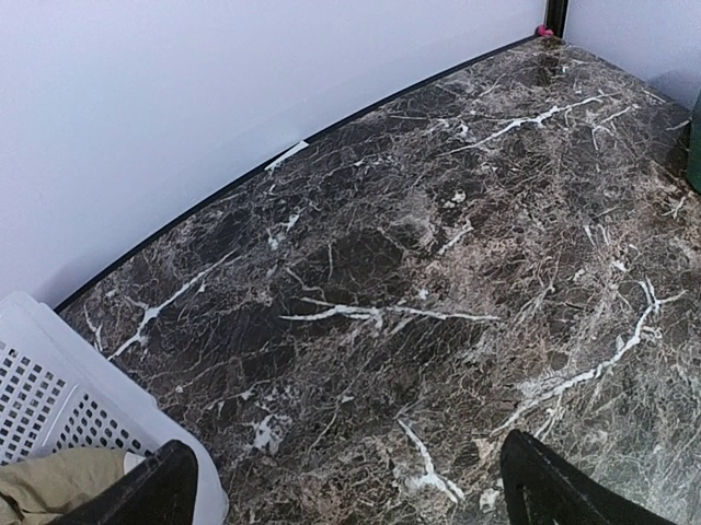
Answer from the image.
[request] For this image, determine the depth of pixel [560, 444].
A) 31.0 centimetres B) 13.7 centimetres C) 20.6 centimetres
[reply] C
[request] For this image, determine the depth of pixel [206, 366].
A) 28.3 centimetres B) 47.1 centimetres C) 78.4 centimetres
[reply] A
[request] For this image, determine the depth of pixel [617, 18].
A) 43.8 centimetres B) 95.0 centimetres C) 9.3 centimetres D) 20.2 centimetres
[reply] A
[request] For this image, determine the depth of pixel [185, 464].
A) 8.7 centimetres B) 4.2 centimetres C) 17.7 centimetres
[reply] A
[request] For this image, determine the depth of pixel [95, 471].
A) 64.1 centimetres B) 37.3 centimetres C) 21.7 centimetres
[reply] C
[request] For this image, determine the depth of pixel [104, 280].
A) 35.2 centimetres B) 164.8 centimetres C) 76.2 centimetres
[reply] A
